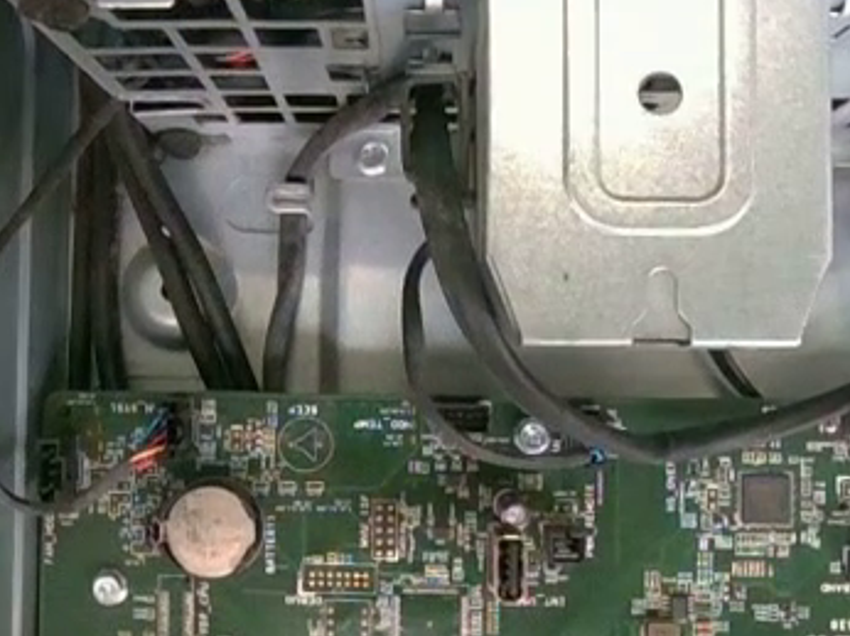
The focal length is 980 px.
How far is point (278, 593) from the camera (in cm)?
21.8
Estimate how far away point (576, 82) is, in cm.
13.7
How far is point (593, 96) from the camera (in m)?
0.137
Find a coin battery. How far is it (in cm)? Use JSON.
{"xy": [212, 531], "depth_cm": 21.3}
